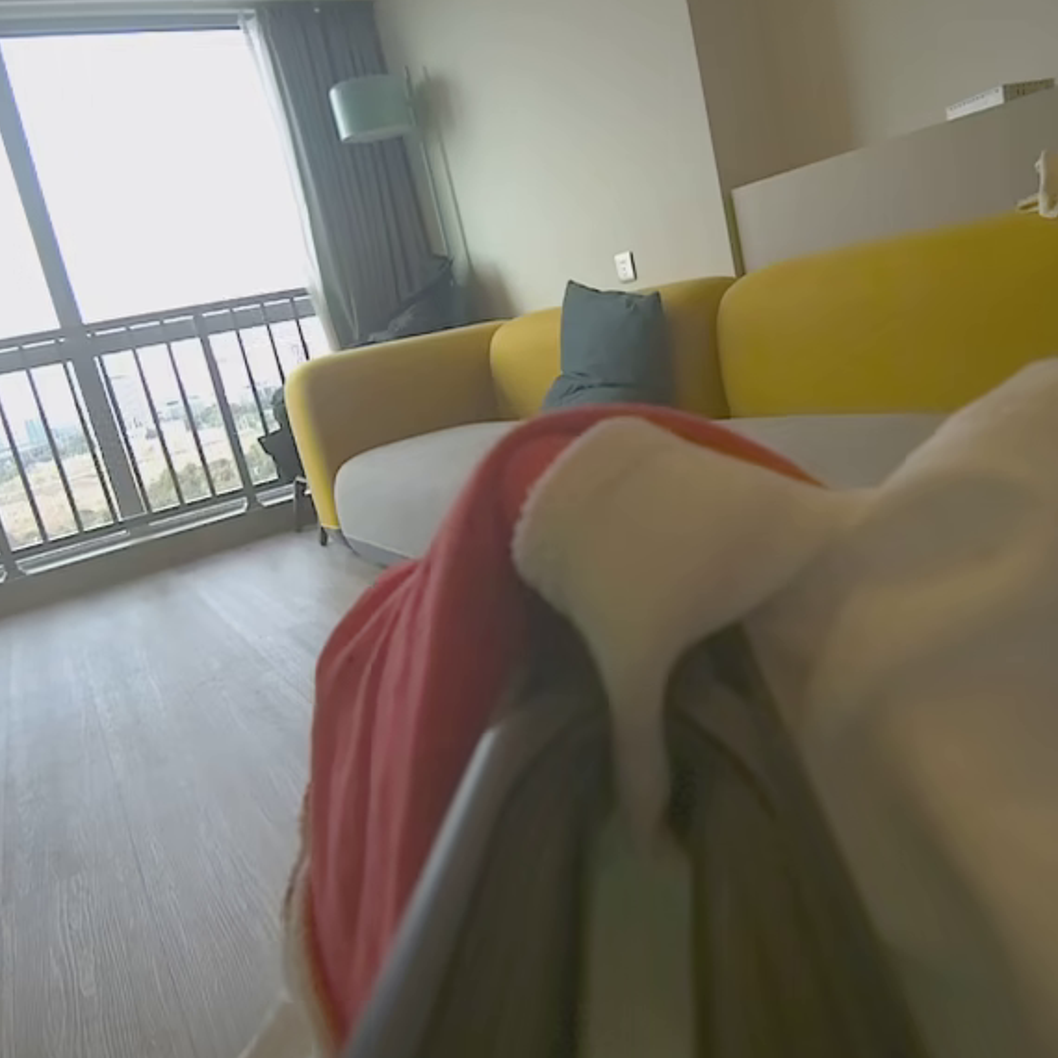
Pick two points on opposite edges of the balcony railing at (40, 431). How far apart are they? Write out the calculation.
Actual span ≈ 71.7 cm
Edges: (21, 339), (64, 547)
Span in the image = √((64 − 21)² + (547 − 339)²) = 212 px
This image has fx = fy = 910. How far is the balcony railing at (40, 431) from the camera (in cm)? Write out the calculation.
Distance = focal length × actual span / span in the image = 910 × 71.7 / 212 = 307.8 cm
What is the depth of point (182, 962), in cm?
105.3
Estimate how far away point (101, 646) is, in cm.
239.6
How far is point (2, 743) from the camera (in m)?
1.847
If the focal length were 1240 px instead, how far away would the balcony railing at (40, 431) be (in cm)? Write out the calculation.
Distance = focal length × actual span / span in the image = 1240 × 71.7 / 212 = 419.4 cm
